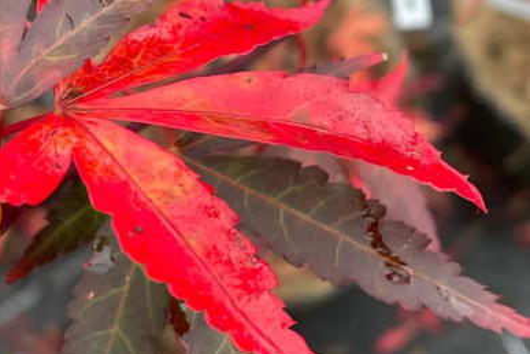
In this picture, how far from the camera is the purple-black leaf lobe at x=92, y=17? 7.2 inches
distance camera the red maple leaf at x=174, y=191 7.0 inches
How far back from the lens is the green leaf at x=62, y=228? 8.5 inches
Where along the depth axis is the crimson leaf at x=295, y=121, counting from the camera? 6.9 inches
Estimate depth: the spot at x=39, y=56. 7.3 inches
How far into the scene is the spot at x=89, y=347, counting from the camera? 8.1 inches
